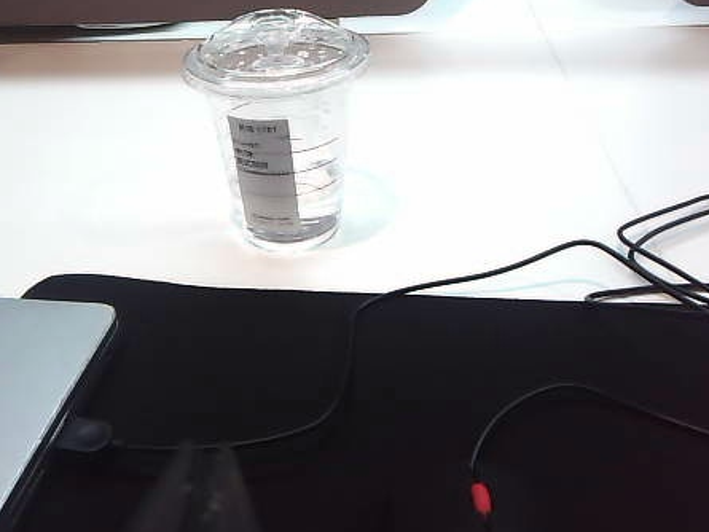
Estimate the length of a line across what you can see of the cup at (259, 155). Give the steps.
Physical span ≈ 12.5 cm
Opposite edges: (245, 235), (285, 9)
Span in pixels = √((285 − 245)² + (235 − 9)²) = 230 px
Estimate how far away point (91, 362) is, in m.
0.300
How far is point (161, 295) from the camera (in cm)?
36.1
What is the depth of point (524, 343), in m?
0.316
